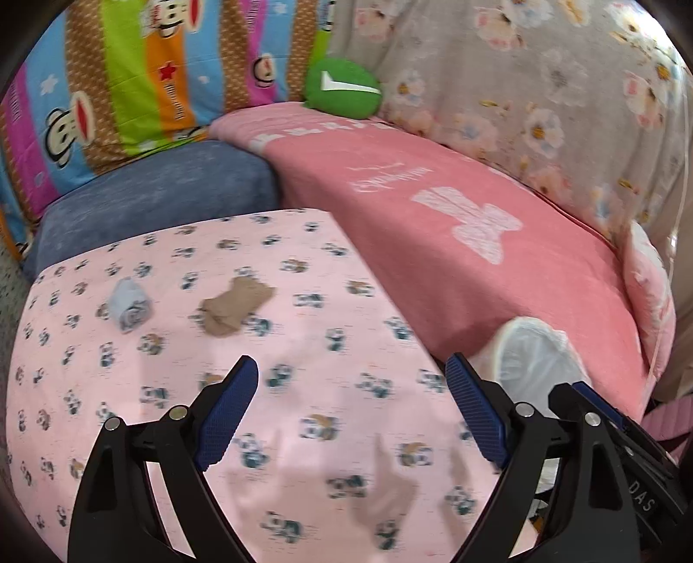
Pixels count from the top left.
What distance separates the spot at pixel x=399, y=102 from the camera?
Its depth is about 93.9 centimeters.
Order the spot at pixel x=455, y=466 and the spot at pixel x=289, y=228 by distance to the camera: which is closest?
It's the spot at pixel x=455, y=466.
distance from the spot at pixel x=480, y=143 to the spot at pixel x=362, y=83?
I get 57.9 centimeters.
Guess how far the spot at pixel x=424, y=273 is from the lens.
Approximately 46.1 centimeters.
how far apart the spot at pixel x=399, y=102 and the spot at pixel x=289, y=228
Estimated: 89.7 centimeters.
